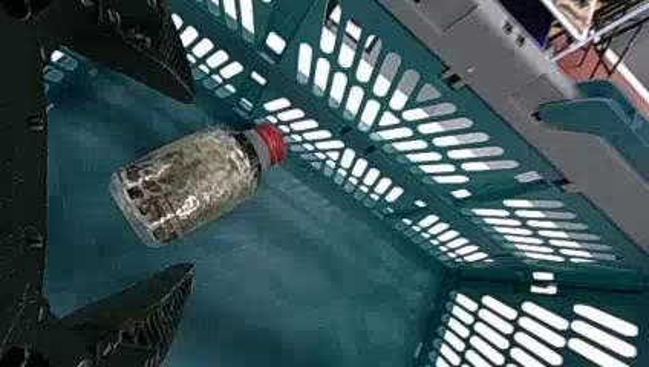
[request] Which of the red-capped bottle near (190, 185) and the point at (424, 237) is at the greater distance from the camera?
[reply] the point at (424, 237)
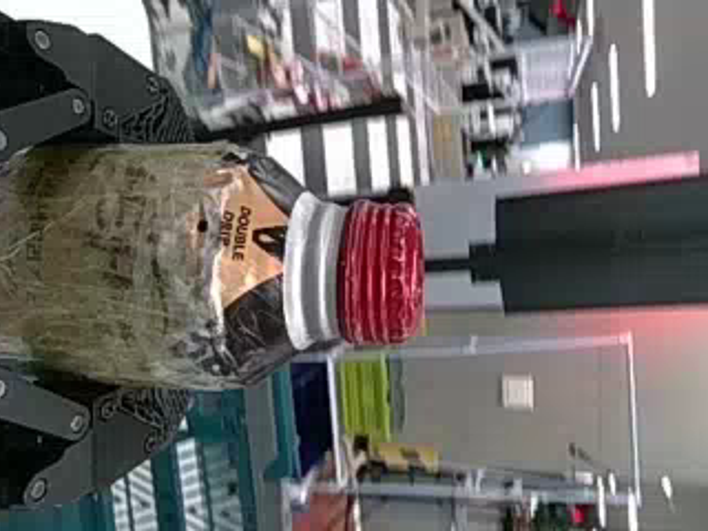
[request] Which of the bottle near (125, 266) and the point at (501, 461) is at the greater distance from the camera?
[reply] the point at (501, 461)
